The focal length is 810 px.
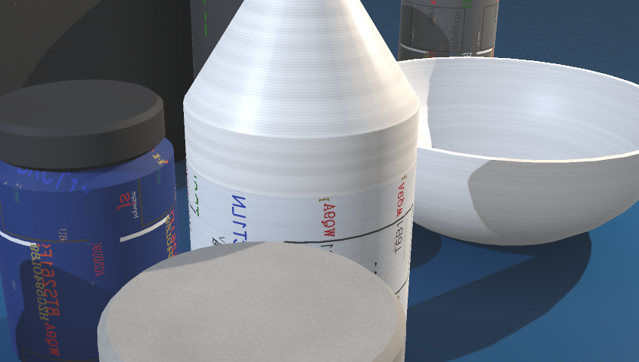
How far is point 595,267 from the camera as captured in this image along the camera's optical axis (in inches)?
15.23

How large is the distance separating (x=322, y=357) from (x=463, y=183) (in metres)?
0.205

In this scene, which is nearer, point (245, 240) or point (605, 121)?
point (245, 240)

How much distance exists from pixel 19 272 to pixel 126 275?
0.037 meters

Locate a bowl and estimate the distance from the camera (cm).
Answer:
(524,129), 49.0 cm

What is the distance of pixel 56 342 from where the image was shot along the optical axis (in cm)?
28.8

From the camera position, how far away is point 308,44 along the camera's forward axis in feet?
0.690

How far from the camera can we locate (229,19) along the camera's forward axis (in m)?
0.423

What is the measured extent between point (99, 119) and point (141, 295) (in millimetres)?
110

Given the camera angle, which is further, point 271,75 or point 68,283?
point 68,283

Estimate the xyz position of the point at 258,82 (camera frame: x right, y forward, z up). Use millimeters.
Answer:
(-16, 211, 26)

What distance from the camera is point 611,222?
0.432 m

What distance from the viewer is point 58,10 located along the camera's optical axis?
0.403 metres

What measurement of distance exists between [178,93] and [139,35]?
0.049 metres

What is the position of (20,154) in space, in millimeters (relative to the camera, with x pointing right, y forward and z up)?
(-98, 265, 9)

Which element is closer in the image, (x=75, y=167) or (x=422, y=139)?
(x=75, y=167)

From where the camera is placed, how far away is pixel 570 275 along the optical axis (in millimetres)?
379

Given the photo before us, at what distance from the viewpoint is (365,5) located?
4227 mm
